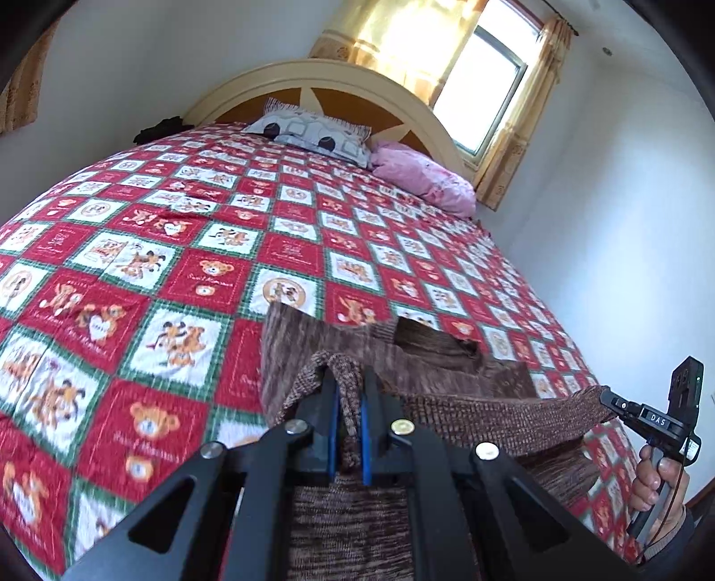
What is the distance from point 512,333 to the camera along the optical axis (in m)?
0.510

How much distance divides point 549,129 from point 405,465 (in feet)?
7.776

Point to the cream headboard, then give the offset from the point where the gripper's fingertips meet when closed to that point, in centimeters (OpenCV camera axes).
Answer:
(340, 76), offset (-5.3, -127.6, 98.1)

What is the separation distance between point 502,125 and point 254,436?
1986mm

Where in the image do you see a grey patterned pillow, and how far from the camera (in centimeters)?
(313,132), 109.2 centimeters

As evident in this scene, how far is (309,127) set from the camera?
1086mm

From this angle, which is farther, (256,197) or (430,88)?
(430,88)

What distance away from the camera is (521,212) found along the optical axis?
1774mm

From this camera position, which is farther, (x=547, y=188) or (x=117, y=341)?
(x=547, y=188)

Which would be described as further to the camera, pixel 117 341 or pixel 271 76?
pixel 271 76

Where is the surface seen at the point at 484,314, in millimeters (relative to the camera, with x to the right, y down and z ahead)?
(274, 20, 513)

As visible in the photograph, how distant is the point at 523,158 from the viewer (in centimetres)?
149.0

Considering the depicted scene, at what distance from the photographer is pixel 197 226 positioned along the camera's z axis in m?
0.344

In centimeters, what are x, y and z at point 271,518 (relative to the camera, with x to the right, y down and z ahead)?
(-1.6, 4.5, 4.3)

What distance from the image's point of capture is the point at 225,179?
52.7 centimetres

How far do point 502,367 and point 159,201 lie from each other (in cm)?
61.4

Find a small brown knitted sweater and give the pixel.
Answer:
(447,358)

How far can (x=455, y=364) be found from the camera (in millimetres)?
324

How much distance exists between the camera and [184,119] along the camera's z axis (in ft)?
3.661

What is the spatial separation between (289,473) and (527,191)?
90.81 inches
